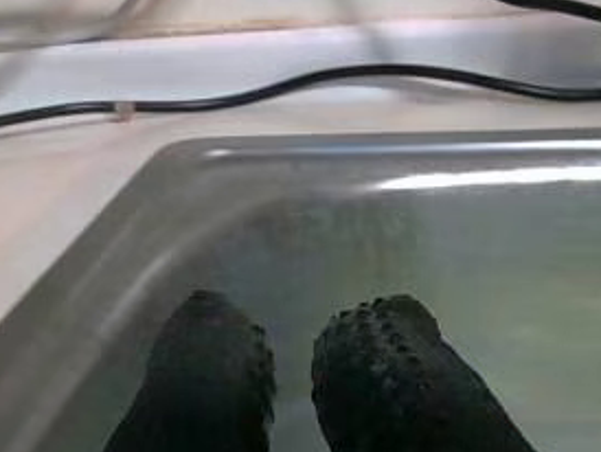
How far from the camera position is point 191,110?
444 mm

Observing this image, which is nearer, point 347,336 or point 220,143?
point 347,336

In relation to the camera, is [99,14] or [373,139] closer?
[373,139]

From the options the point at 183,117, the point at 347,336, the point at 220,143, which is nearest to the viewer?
the point at 347,336

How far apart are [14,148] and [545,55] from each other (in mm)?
257

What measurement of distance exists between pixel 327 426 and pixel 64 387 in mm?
156

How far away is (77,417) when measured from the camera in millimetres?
234

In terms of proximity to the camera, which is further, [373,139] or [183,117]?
[183,117]

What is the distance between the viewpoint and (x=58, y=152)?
1.355ft

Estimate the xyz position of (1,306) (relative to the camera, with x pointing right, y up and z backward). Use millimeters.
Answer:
(-97, -26, -277)

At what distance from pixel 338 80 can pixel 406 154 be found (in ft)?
0.29

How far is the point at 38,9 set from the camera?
0.46 m

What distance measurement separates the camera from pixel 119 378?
0.26 meters

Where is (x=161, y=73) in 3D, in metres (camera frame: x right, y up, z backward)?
(-0.073, 0.079, -0.453)

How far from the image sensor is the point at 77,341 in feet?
0.83

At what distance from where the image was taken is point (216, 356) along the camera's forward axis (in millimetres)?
86

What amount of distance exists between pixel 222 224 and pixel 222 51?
0.498 ft

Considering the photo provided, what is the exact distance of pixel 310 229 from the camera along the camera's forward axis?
341 millimetres

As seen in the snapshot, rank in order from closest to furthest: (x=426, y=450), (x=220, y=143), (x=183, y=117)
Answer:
(x=426, y=450) → (x=220, y=143) → (x=183, y=117)

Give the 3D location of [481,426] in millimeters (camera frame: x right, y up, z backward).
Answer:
(15, -17, -76)

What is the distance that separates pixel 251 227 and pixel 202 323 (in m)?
0.24

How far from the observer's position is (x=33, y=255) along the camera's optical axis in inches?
12.34

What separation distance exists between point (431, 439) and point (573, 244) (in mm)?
291
